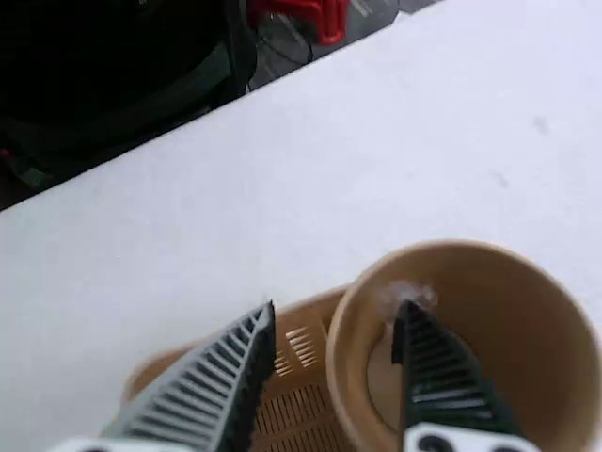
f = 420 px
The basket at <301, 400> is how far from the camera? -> approximately 26.1 centimeters
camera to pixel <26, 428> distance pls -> approximately 28.9 centimeters
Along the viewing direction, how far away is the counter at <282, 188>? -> approximately 31.8 centimeters
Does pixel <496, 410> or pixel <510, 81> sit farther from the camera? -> pixel <510, 81>
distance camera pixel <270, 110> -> approximately 33.7 centimeters
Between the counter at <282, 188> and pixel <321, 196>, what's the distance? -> approximately 3.0 centimeters
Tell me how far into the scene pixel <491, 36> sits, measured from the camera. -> approximately 33.3 centimeters
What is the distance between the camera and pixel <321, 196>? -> approximately 31.3 centimeters
